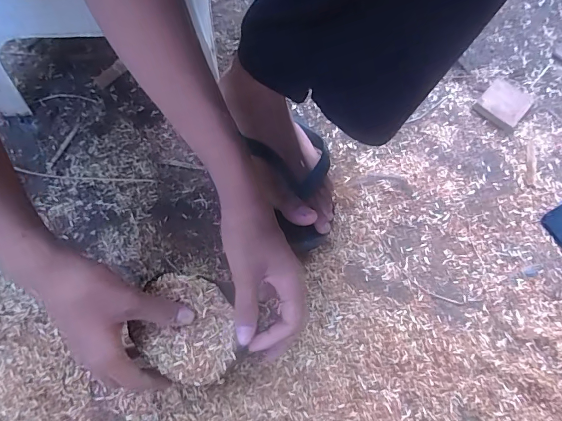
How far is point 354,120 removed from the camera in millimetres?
383

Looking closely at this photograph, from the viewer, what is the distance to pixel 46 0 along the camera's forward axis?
1.317 feet

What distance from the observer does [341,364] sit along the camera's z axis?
0.414m

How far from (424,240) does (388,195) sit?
0.222 ft

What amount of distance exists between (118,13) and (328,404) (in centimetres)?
39.0

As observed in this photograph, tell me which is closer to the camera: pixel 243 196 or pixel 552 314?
pixel 243 196

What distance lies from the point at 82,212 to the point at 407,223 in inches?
15.54

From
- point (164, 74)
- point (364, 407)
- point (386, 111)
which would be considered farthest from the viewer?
point (364, 407)

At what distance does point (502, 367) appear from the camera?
0.413m

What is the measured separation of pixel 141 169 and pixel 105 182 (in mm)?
46

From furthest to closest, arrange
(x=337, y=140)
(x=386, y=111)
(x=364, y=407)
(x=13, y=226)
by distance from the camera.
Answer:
(x=337, y=140) → (x=364, y=407) → (x=386, y=111) → (x=13, y=226)

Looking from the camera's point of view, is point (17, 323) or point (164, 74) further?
point (17, 323)

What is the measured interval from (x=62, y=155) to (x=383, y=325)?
17.51 inches

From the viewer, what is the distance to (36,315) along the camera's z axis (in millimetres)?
439

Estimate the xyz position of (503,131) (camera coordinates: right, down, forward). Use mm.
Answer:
(291, -104, 509)

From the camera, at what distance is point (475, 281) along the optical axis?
44.9cm

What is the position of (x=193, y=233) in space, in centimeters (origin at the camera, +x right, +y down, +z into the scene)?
(-10.3, 2.7, 46.7)

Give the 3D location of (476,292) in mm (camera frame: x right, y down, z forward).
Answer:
(223, 93, 444)

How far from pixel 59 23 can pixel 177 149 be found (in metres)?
0.180

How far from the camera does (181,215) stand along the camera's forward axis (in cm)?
47.3

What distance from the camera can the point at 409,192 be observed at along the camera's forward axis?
485 mm

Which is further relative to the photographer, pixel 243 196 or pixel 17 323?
pixel 17 323

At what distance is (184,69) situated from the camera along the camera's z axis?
30.5 centimetres
